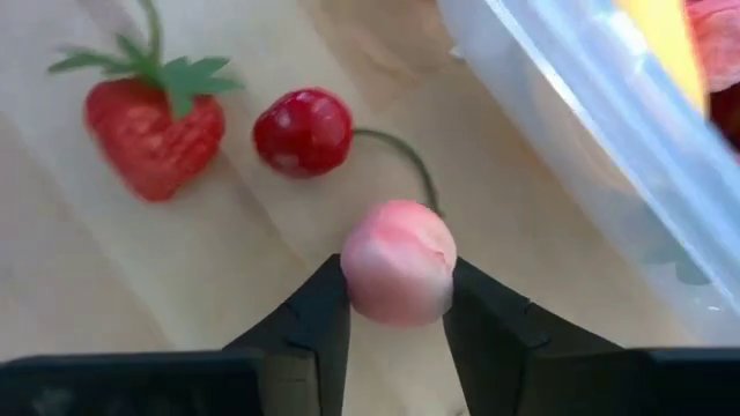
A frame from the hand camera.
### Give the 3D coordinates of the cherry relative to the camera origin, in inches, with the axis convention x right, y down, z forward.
[-0.7, -0.8, 3.9]

